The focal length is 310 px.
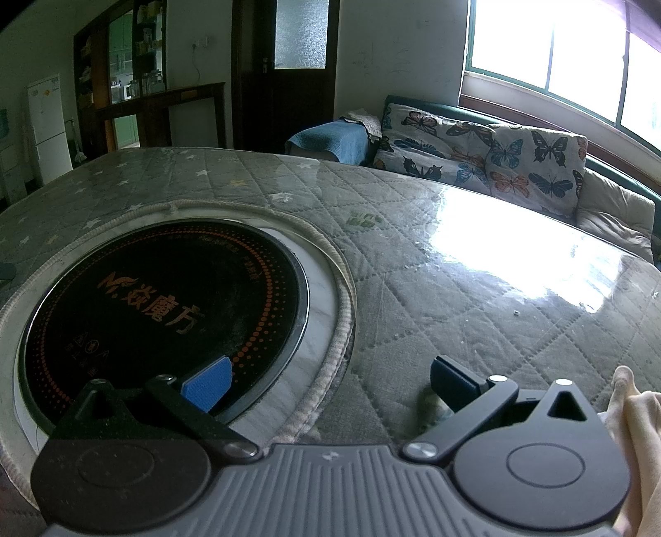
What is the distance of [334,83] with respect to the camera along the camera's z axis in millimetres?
1707

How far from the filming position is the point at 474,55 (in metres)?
1.687

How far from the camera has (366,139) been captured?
1.406m

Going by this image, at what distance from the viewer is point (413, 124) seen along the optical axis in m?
1.445

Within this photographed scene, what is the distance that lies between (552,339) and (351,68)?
203.9 cm

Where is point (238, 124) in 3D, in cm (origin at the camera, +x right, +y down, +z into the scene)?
(-76.3, -135.1, 218.1)

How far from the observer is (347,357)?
171mm

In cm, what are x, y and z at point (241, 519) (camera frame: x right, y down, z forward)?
(-1.4, 3.5, 3.5)

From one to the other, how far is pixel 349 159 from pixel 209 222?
1132 millimetres

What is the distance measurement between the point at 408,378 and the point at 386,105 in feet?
5.979

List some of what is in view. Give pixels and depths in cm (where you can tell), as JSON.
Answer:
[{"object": "pale cream garment", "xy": [638, 438]}, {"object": "butterfly-print sofa", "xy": [496, 153], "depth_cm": 131.6}, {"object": "black round cooktop", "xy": [165, 298], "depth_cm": 19.9}]

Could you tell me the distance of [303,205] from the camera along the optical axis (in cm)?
31.9

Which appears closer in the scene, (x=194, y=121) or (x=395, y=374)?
(x=395, y=374)

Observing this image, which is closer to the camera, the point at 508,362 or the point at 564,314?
the point at 508,362

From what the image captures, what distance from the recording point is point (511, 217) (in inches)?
13.51

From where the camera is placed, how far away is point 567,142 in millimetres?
1143

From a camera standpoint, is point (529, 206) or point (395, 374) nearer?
point (395, 374)

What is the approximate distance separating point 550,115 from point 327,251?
2.512m
